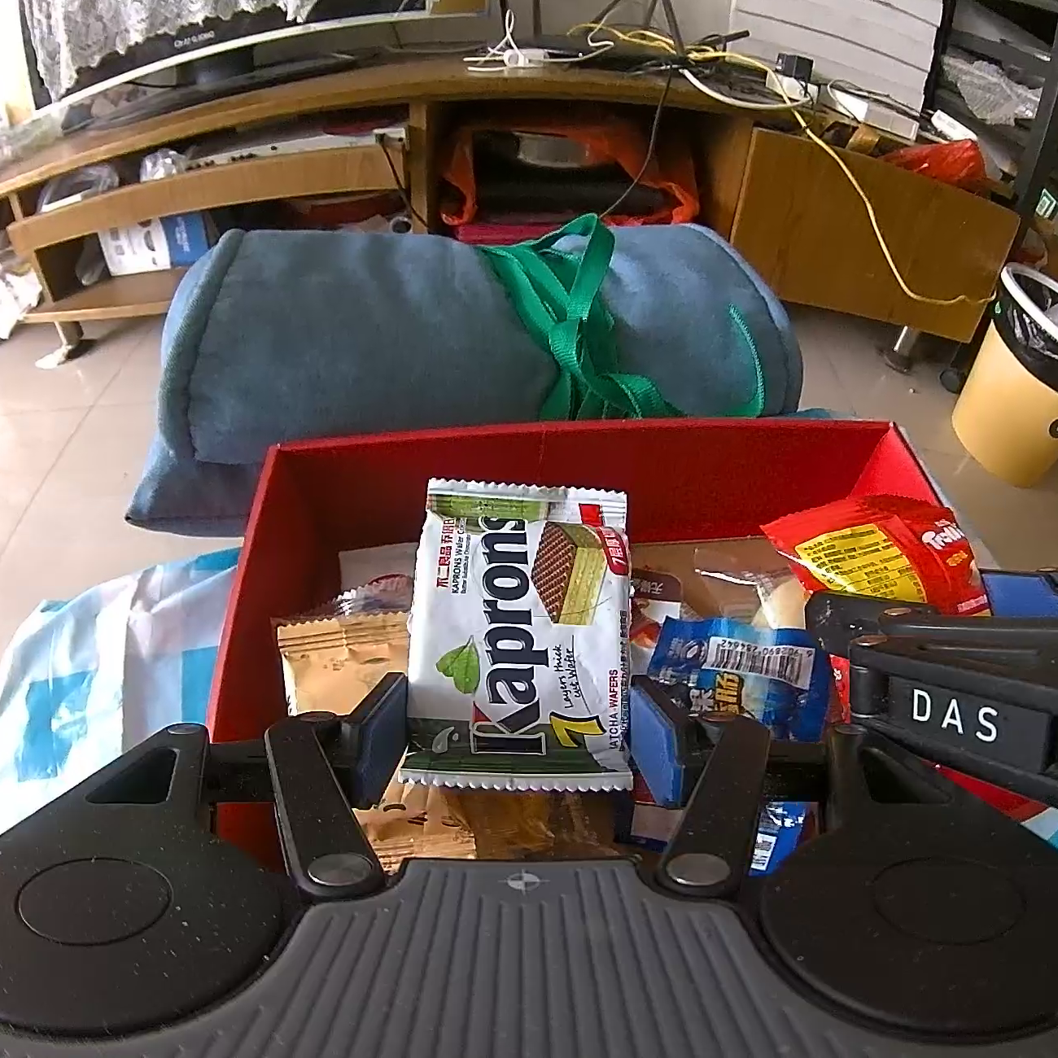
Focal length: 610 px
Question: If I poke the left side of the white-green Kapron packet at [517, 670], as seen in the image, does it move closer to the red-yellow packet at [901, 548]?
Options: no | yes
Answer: yes

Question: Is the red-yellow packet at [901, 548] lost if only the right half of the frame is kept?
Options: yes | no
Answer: no

